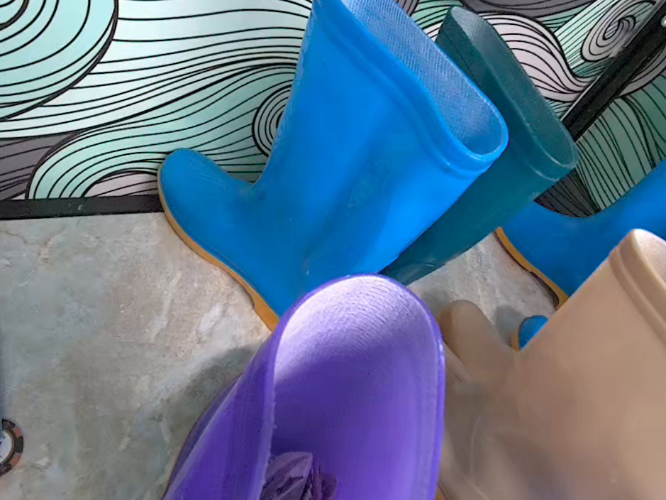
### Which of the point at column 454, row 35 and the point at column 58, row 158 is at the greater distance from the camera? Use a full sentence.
Between the point at column 454, row 35 and the point at column 58, row 158, the one lying at greater depth is the point at column 58, row 158.

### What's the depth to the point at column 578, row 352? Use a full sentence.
The distance from the camera to the point at column 578, row 352 is 298 mm.

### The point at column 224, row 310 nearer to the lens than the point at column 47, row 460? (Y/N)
N.

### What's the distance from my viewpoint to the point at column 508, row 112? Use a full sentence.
From the lens, the point at column 508, row 112 is about 312 mm away.

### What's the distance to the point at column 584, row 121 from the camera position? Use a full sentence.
The point at column 584, row 121 is at a depth of 757 mm.

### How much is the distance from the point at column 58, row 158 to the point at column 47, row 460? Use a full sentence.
The actual distance between the point at column 58, row 158 and the point at column 47, row 460 is close to 256 mm.

